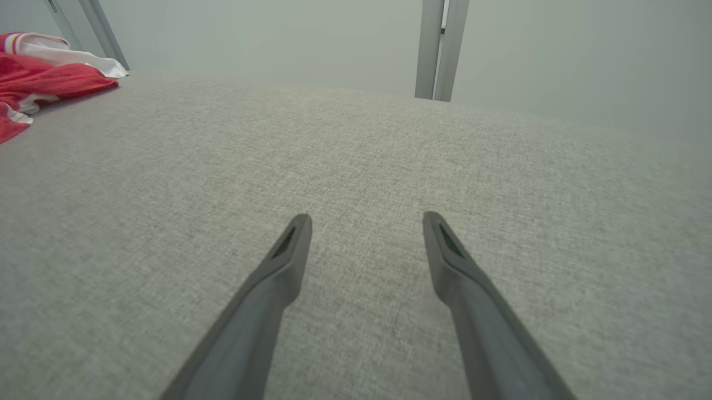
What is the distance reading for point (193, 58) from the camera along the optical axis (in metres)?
0.777

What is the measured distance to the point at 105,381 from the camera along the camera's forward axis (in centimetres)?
8.4

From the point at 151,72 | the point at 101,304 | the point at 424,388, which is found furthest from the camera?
the point at 151,72

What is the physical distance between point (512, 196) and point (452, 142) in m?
0.061

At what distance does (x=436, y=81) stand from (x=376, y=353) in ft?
1.878

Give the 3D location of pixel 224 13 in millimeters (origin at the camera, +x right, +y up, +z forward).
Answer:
(-316, 447, 654)

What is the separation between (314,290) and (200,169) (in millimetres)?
114

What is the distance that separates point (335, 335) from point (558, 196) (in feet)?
0.424

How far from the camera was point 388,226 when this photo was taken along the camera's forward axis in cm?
12.7

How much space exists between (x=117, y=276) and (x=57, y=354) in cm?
3.2

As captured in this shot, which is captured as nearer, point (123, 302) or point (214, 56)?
point (123, 302)

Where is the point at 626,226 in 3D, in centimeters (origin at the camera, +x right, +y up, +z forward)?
(12.4, -1.2, 12.4)

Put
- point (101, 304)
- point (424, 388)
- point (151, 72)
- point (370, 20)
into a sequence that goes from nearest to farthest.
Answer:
point (424, 388) < point (101, 304) < point (151, 72) < point (370, 20)

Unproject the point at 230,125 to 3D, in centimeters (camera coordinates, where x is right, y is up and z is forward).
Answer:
(-9.7, 5.7, 21.5)

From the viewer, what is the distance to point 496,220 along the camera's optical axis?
12.9cm

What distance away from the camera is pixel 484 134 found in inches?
7.74

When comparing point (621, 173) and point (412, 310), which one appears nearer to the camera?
point (412, 310)

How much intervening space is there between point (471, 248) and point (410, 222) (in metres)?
0.028

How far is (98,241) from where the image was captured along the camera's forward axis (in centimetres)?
12.8

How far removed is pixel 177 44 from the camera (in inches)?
30.30

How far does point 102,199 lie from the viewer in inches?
5.99

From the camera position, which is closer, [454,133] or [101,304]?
[101,304]

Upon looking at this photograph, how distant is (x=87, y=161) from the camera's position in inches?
7.27
